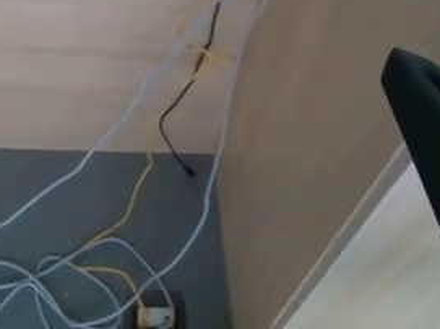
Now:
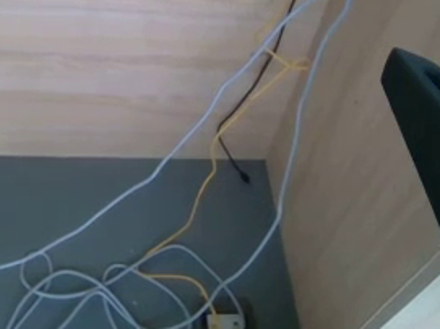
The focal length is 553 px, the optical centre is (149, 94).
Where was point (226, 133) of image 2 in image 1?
[167, 127]
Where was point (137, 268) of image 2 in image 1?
[71, 260]
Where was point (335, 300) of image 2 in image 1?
[256, 295]
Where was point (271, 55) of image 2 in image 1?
[200, 49]
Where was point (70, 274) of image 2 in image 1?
[4, 265]
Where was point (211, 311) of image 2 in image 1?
[140, 304]
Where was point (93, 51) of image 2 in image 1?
[25, 41]
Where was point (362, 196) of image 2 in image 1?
[277, 191]
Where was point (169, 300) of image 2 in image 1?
[101, 293]
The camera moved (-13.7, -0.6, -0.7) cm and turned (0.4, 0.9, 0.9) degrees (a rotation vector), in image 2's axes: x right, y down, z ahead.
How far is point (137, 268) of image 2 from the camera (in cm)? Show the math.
Match in image 1: (71, 260)
Lens distortion: small
With the camera's turn undone = (71, 260) rotated by (-0.4, -0.9, -0.9) degrees = (65, 266)
Parallax in x = 65 − 137 = -72 px
Pixels from centre = 65 − 149 = -84 px
Depth = (focal length × move right − pixels from centre × move ahead) / parallax = (553 × (-13.7) − (-84) × (-0.7)) / (-72) = (-7576.1 − 58.8) / (-72) = -7634.9 / (-72) = 106.0 cm
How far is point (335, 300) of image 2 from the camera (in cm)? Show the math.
Match in image 1: (256, 295)
Lens distortion: small
With the camera's turn undone = (256, 295) rotated by (-0.4, -0.9, -0.9) degrees = (250, 297)
Parallax in x = 250 − 335 = -85 px
Pixels from centre = 250 − 149 = 101 px
Depth = (focal length × move right − pixels from centre × move ahead) / parallax = (553 × (-13.7) − 101 × (-0.7)) / (-85) = (-7576.1 − (-70.7)) / (-85) = -7505.4 / (-85) = 88.3 cm
